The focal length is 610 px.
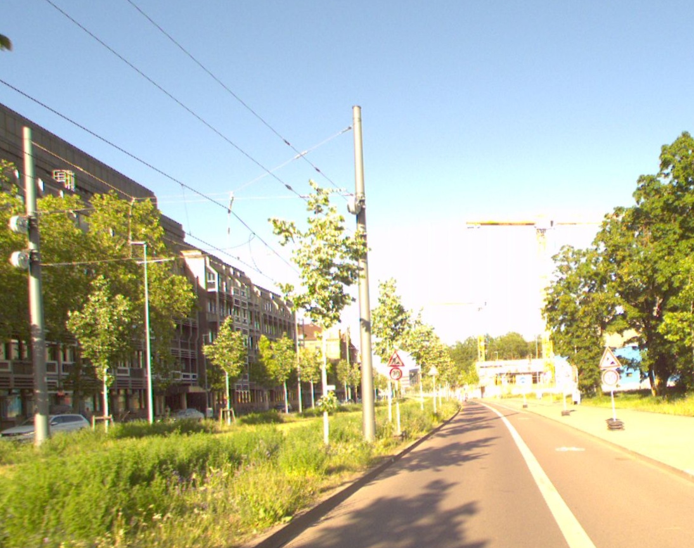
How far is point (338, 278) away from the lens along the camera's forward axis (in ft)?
46.7

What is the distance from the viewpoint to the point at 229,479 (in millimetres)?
9234

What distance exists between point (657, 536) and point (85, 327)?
947 inches

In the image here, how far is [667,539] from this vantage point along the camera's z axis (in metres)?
5.42

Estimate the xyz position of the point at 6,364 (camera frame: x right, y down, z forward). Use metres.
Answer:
(-24.47, 7.09, 51.59)

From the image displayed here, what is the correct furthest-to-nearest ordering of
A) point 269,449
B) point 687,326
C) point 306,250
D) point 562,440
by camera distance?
1. point 687,326
2. point 562,440
3. point 306,250
4. point 269,449

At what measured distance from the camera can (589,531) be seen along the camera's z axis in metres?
5.92

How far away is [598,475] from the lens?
10.0 metres

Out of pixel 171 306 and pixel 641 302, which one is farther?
pixel 171 306

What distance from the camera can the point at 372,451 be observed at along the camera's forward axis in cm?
1438

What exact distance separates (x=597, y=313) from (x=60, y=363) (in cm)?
4499

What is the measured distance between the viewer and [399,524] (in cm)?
694

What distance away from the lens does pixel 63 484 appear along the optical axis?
633 centimetres

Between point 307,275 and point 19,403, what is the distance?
1869 inches

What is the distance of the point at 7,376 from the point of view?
51.4 m

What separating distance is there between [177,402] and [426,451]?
72.1m

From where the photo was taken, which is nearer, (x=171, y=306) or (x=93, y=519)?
(x=93, y=519)

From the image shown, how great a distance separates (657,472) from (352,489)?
565 centimetres

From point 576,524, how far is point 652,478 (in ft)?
13.2

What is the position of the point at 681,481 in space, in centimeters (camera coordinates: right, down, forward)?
(546, 327, 883)

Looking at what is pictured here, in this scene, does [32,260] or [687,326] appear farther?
[32,260]

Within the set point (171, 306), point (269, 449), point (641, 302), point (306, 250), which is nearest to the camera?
point (269, 449)

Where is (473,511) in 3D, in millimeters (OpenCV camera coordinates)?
(1603, 2975, 7393)
